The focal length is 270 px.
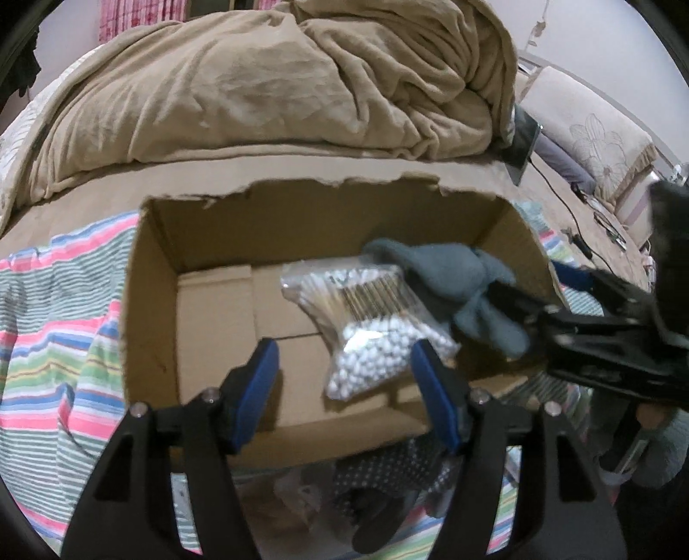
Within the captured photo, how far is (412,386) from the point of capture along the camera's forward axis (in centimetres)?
15.2

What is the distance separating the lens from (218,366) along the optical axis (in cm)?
13.6

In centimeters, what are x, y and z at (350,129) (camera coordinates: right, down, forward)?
(1.1, -21.1, 33.2)

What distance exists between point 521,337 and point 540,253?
0.077m

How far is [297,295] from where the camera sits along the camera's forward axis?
15.8 centimetres

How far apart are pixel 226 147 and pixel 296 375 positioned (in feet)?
1.050

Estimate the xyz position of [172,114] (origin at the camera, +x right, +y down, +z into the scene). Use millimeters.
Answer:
(-219, -210, 237)

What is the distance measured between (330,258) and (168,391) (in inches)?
5.40

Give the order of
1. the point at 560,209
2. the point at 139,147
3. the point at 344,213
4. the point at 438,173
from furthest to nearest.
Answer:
the point at 560,209
the point at 438,173
the point at 139,147
the point at 344,213

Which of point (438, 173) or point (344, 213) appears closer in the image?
point (344, 213)

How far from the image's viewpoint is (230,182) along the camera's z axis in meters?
0.280

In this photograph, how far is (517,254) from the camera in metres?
0.176

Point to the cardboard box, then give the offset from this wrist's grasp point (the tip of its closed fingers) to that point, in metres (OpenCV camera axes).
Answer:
(151, 302), offset (-0.098, -0.023, -0.021)

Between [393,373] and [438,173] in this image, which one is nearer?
[393,373]

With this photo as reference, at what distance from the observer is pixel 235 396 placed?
76mm

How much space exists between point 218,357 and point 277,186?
0.104 metres

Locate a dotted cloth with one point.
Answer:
(388, 470)

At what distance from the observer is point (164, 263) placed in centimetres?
13.1

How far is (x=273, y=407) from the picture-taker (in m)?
0.131
